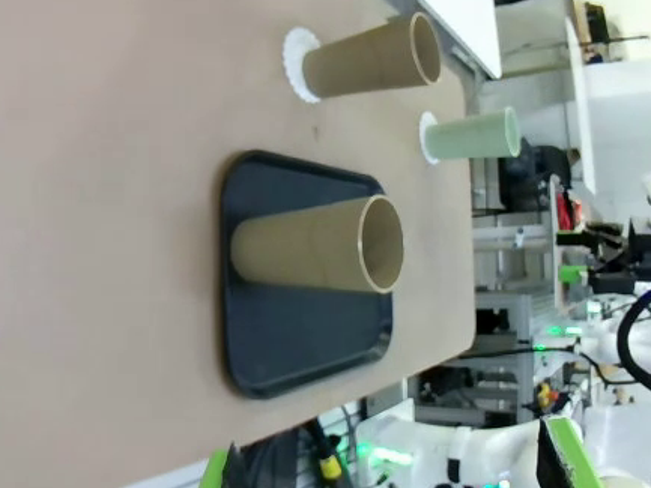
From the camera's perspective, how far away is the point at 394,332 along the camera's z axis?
837mm

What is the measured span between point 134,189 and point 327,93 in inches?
12.29

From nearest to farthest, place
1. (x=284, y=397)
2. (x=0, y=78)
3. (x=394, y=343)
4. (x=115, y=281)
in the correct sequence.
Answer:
1. (x=0, y=78)
2. (x=115, y=281)
3. (x=284, y=397)
4. (x=394, y=343)

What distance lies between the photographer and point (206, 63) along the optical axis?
1.671 ft

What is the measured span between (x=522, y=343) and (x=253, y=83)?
2262 millimetres

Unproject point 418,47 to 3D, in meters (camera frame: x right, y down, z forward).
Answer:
(0.109, -0.235, 0.616)

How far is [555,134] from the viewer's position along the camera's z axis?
12.899 feet

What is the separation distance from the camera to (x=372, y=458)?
1.033 metres

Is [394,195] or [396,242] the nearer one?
[396,242]

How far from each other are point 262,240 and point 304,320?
0.154 m

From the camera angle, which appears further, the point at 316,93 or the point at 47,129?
the point at 316,93

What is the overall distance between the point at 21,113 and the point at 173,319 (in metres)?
0.223

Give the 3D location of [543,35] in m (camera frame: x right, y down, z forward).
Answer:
(1.683, -1.638, 3.815)

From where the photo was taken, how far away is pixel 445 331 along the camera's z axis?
1.012 metres

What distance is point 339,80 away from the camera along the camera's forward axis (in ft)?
2.104

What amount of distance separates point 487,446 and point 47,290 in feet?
2.825

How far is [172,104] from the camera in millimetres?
477

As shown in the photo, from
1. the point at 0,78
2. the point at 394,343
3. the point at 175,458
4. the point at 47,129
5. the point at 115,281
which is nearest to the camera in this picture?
the point at 0,78

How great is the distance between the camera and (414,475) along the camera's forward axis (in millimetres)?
1055

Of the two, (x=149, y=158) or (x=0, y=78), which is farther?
(x=149, y=158)

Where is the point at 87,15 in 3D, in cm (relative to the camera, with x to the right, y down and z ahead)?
(-19.8, -18.6, 39.3)

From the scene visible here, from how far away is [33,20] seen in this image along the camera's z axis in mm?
353

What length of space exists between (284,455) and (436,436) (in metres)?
0.375
